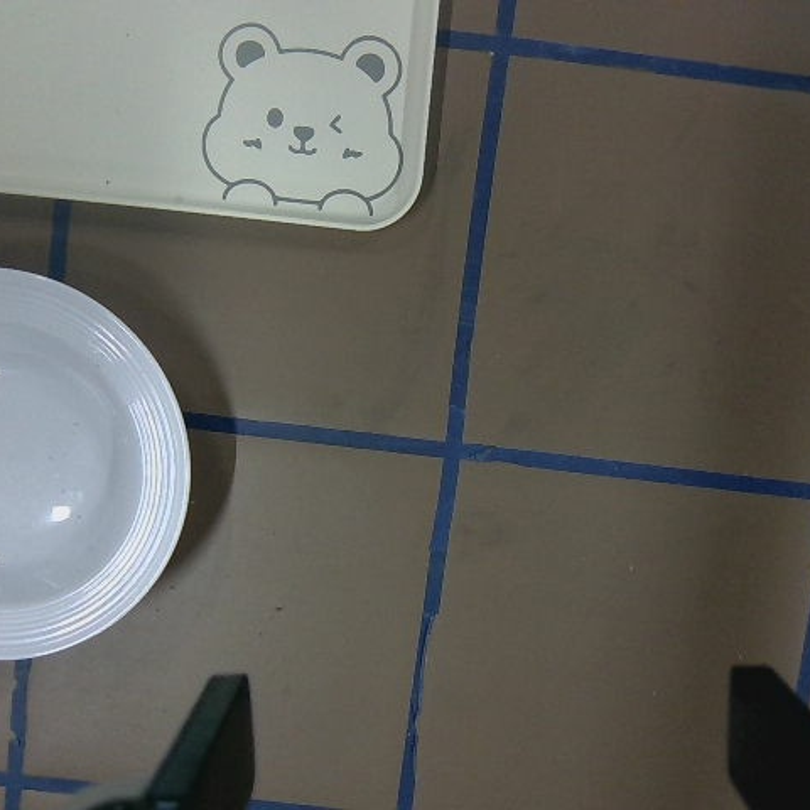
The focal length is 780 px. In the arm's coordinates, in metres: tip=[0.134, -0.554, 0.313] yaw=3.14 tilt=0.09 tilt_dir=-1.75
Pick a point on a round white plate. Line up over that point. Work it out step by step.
Round white plate: at (39, 464)
Spot straight below the gripper: (441, 489)
Error right in the picture ≈ -0.238 m
Error up in the picture ≈ 0.022 m
Picture right, in the arm's axes = (cos(yaw), sin(yaw)) = (cos(3.14), sin(3.14)) = (-1.000, 0.002)
Picture up, in the arm's axes = (-sin(yaw), cos(yaw)) = (-0.002, -1.000)
Move = error right · picture right + error up · picture up = -0.238 · (-1.000, 0.002) + 0.022 · (-0.002, -1.000) = (0.238, -0.022) m
Target = tip + move = (0.134, -0.554) + (0.238, -0.022) = (0.372, -0.576) m
Length of the move = √(0.238² + (-0.022)²) = 0.239 m
Lined up before the move (within 0.02 m)? 0.239 ≥ 0.02, so no
